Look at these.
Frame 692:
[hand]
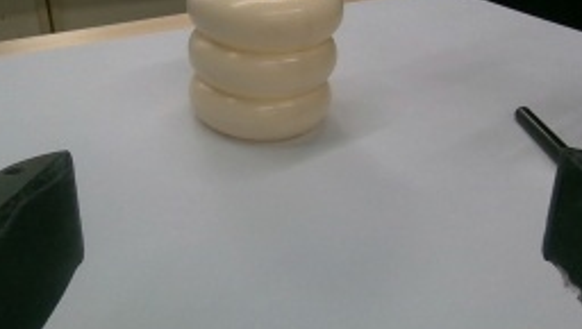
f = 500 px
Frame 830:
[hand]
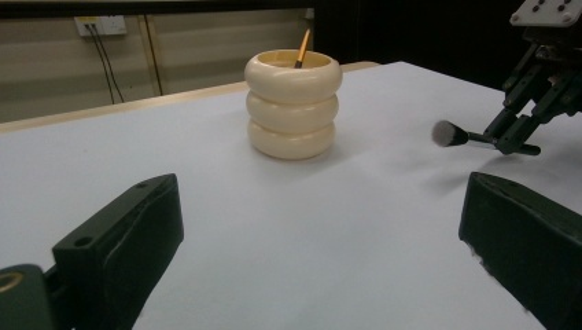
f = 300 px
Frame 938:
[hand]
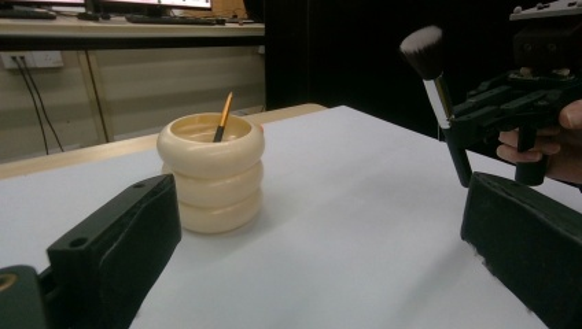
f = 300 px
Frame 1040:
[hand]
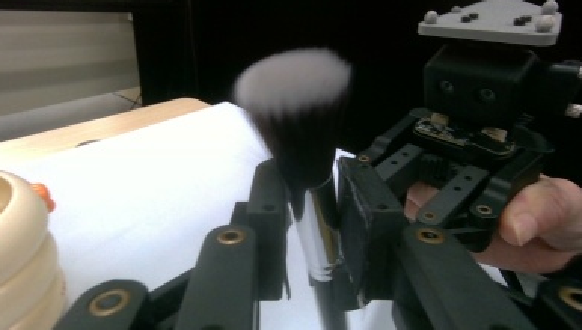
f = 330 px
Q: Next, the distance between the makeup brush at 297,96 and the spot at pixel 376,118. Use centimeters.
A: About 99.7 cm
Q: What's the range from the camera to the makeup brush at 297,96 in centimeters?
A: About 7.7 cm
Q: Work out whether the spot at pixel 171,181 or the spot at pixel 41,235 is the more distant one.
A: The spot at pixel 171,181
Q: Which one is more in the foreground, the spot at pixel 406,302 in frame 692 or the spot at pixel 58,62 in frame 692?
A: The spot at pixel 406,302 in frame 692
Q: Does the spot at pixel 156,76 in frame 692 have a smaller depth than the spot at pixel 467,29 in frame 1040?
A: No
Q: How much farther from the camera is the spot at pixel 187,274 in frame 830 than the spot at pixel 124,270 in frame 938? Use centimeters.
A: 14.2 cm
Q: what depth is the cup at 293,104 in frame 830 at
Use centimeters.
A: About 29.0 cm
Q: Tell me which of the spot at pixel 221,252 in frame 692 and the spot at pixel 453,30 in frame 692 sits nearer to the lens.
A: The spot at pixel 221,252 in frame 692
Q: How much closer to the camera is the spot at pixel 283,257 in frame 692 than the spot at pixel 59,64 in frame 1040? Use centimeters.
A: 114.1 cm
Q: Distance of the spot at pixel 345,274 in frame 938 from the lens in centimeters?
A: About 26.8 cm
